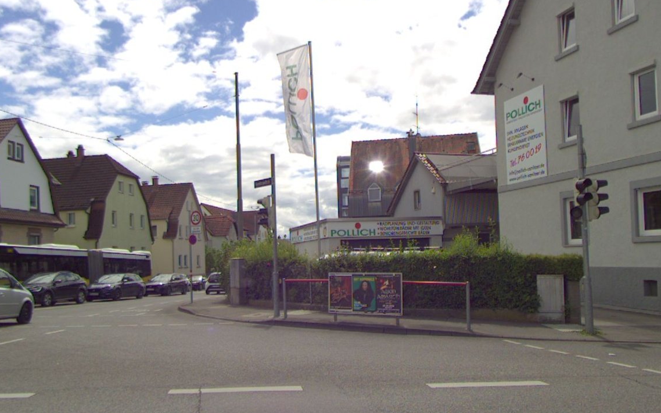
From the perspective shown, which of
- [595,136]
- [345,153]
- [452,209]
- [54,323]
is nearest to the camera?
[54,323]

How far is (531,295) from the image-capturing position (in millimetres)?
13683

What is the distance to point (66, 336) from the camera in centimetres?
1088

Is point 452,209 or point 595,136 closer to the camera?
point 595,136

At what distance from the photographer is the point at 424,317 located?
13.0 metres

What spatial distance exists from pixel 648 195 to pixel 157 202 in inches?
2046

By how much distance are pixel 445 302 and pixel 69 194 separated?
39658 millimetres

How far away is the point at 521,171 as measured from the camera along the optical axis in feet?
69.8

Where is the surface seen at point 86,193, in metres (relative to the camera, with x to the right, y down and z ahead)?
(-19.83, -0.99, 45.35)

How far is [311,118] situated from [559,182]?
11.3 m

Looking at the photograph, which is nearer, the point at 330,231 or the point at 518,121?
the point at 518,121

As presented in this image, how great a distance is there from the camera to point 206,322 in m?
13.6

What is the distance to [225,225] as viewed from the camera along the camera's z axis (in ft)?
250

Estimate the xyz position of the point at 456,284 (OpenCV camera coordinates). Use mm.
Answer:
(3050, 1842, 14039)

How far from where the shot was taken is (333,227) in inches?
1001

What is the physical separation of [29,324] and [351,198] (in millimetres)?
39517

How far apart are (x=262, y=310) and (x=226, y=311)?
3.52 ft

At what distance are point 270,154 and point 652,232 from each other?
10.5 metres

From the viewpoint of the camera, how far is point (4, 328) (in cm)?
1245

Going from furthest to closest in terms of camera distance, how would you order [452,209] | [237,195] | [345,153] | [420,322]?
[345,153]
[237,195]
[452,209]
[420,322]

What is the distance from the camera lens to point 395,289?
13.0m

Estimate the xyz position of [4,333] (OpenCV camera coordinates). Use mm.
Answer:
(-6866, 2571, 11570)

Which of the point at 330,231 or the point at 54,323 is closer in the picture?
the point at 54,323
